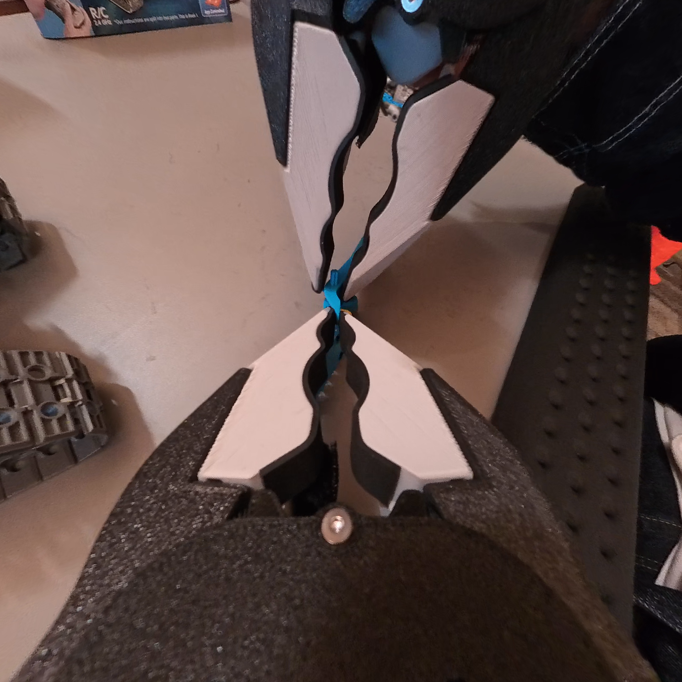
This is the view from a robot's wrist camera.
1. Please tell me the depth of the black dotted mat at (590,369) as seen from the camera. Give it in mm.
Roughly 211 mm.
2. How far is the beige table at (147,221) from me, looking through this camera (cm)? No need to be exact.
The depth is 19 cm.
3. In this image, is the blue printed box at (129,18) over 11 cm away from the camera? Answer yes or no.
yes
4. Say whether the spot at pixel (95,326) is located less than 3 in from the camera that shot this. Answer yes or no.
no
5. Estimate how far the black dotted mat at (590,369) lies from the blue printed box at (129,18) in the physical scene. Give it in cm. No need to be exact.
Roughly 50 cm.
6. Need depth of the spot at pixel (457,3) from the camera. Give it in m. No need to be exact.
Estimated at 0.07 m.
